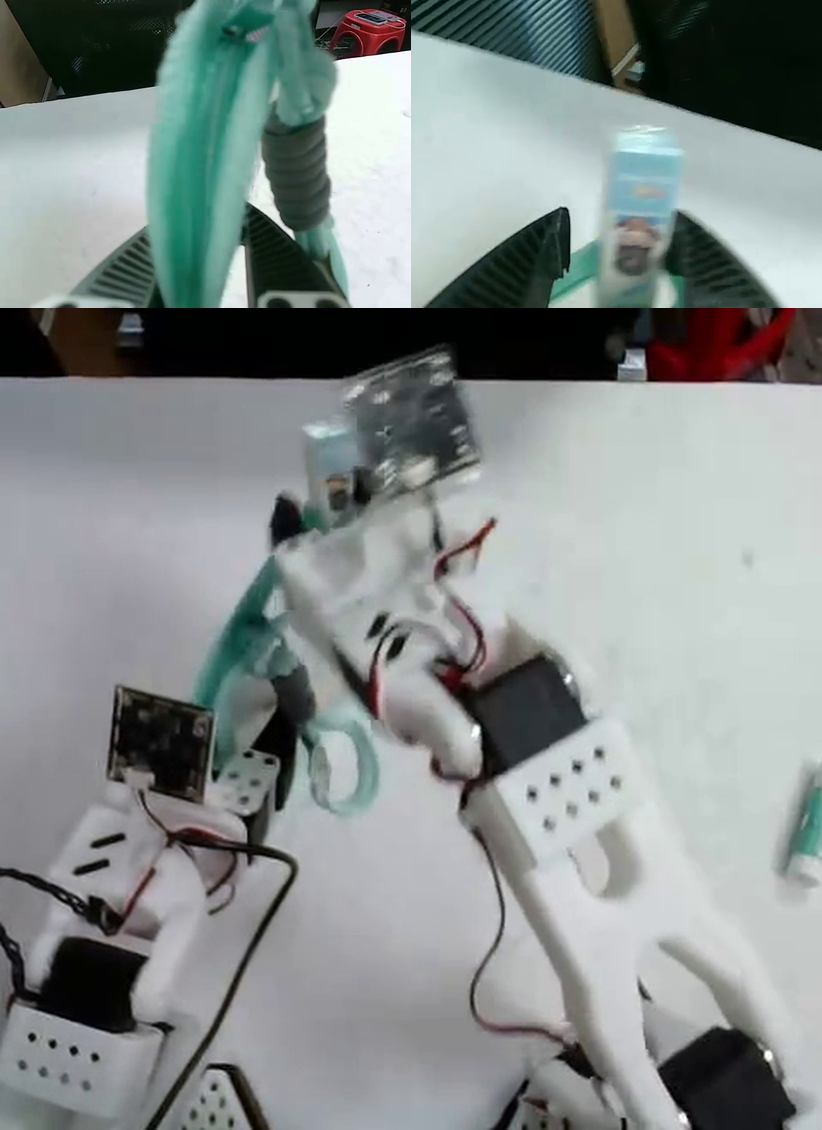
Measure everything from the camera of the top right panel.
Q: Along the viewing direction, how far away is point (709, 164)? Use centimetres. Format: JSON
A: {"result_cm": 38.9}
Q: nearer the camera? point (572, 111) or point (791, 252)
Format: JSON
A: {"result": "point (791, 252)"}
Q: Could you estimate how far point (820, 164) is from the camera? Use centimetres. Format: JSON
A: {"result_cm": 38.9}
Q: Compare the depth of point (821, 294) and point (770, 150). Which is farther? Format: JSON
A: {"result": "point (770, 150)"}
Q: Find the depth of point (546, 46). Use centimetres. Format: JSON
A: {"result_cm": 105.2}
